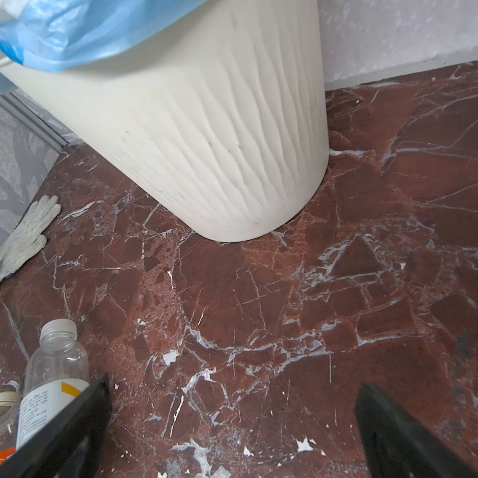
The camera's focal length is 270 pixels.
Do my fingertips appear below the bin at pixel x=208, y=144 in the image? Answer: yes
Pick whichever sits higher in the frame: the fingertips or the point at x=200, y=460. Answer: the fingertips
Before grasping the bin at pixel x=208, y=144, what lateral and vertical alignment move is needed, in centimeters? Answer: left 1.3, up 5.8
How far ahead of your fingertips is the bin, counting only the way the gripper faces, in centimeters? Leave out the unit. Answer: 14.6
